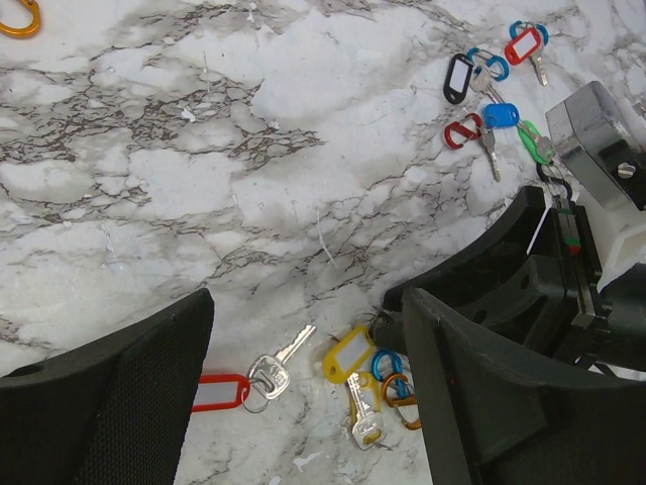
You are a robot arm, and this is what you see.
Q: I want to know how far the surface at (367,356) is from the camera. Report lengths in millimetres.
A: 270 mm
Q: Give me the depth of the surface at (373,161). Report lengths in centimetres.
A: 29.8 cm
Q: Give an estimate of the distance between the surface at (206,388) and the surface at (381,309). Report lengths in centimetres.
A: 12.9 cm
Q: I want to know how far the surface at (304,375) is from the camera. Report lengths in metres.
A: 0.252 m
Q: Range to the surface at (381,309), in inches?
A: 11.2 in
